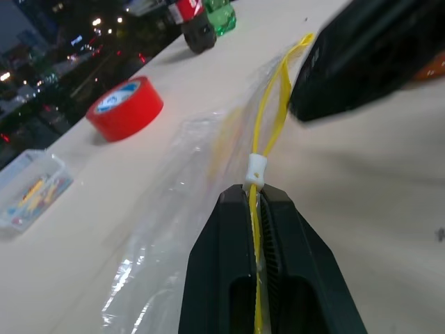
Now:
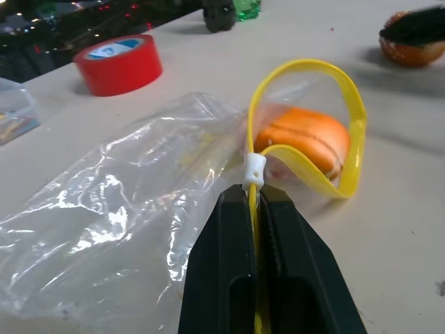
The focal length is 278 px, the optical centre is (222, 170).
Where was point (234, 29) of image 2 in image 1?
[216, 45]
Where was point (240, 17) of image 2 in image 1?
[219, 32]
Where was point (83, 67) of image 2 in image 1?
[95, 121]
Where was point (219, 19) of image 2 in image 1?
[201, 40]
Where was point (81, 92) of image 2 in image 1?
[99, 142]
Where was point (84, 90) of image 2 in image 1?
[101, 140]
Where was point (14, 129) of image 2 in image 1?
[54, 190]
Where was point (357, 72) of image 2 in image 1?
hidden
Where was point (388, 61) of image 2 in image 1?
hidden
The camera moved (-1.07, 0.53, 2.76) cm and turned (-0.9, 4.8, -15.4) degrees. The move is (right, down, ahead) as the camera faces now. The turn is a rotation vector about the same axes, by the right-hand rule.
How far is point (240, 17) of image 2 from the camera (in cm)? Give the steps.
Same point in image 1: (219, 32)
Lens distortion: small
With the camera's turn undone = (219, 32) rotated by (0.9, -4.8, 15.4) degrees = (233, 28)
Parallax in y = 28 - 17 = 11 px
Pixels from centre = 28 - 170 = -142 px
Depth = (focal length * move down - pixels from centre * move ahead) / parallax = (278 * 0.53 - (-142) * 2.76) / 11 = (147.34 - (-391.92)) / 11 = 539.26 / 11 = 49.0 cm
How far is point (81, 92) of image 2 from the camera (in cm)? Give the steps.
Same point in image 1: (99, 142)
Lens distortion: small
With the camera's turn undone = (99, 142) rotated by (0.9, -4.8, 15.4) degrees = (83, 100)
Parallax in y = 100 - 92 = 8 px, too small to triangulate
Depth: about 39.0 cm
